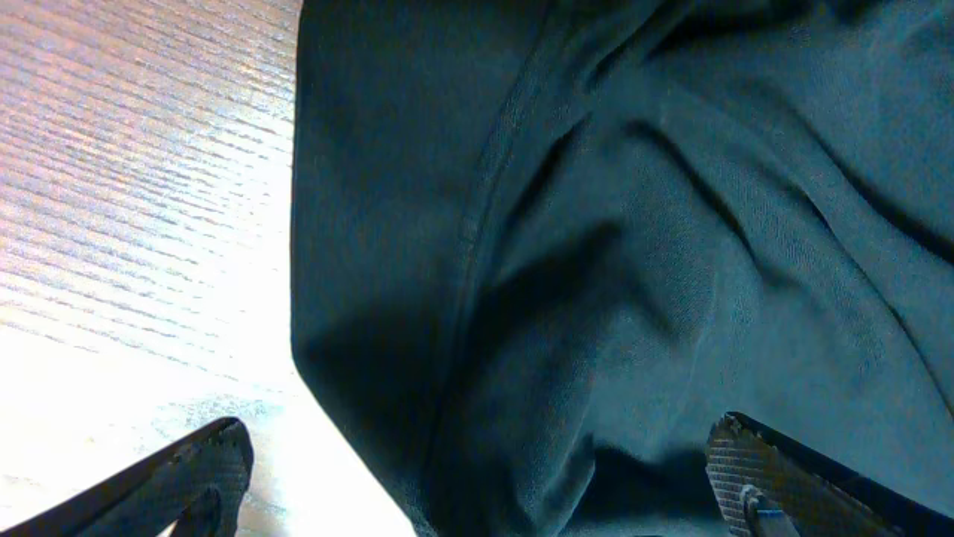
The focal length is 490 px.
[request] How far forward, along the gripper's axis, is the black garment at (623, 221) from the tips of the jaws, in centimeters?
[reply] 10.3 cm
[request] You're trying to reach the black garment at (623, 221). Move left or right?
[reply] right
